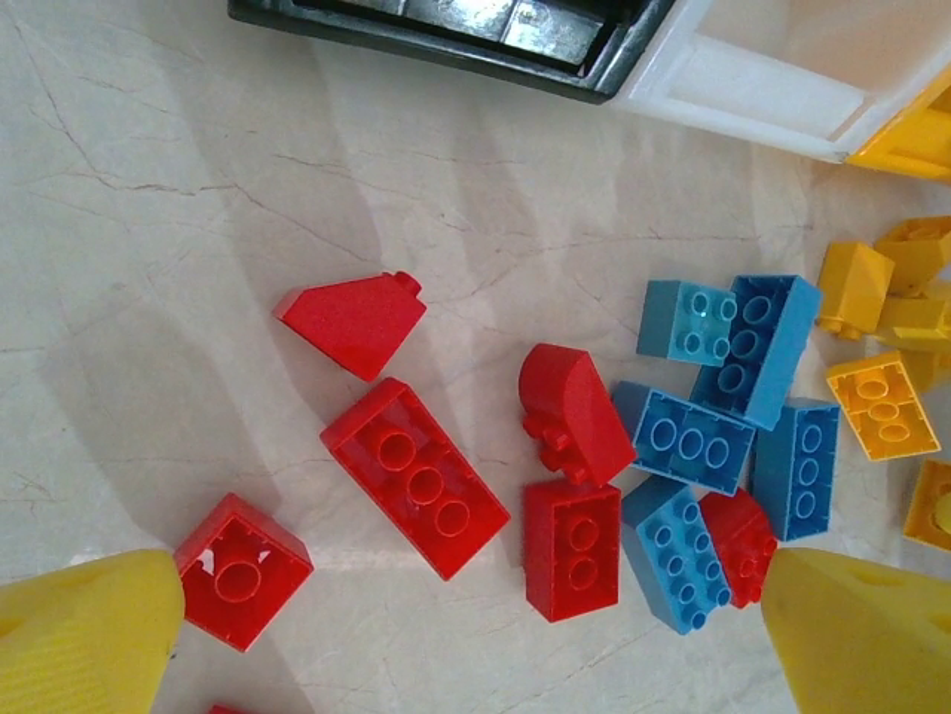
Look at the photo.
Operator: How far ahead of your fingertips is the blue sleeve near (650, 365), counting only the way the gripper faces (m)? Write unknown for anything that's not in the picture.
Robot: unknown
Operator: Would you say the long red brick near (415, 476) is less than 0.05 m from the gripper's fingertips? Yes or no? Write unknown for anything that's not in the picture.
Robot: No
